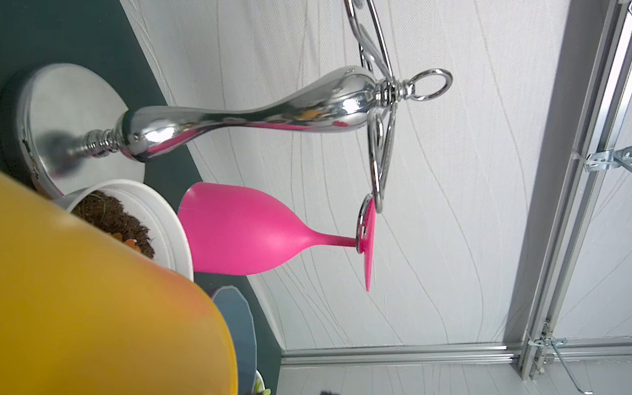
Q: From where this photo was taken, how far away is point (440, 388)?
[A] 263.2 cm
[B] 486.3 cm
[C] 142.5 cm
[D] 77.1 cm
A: [D]
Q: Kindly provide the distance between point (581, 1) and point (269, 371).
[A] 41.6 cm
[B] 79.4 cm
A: [B]
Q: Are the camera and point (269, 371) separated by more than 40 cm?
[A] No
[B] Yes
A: [B]
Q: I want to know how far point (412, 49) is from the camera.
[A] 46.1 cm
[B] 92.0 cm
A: [A]
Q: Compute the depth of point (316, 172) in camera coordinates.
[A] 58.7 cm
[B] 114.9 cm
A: [A]
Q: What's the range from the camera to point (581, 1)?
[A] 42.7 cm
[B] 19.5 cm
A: [A]
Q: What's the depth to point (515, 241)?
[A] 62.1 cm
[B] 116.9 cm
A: [A]
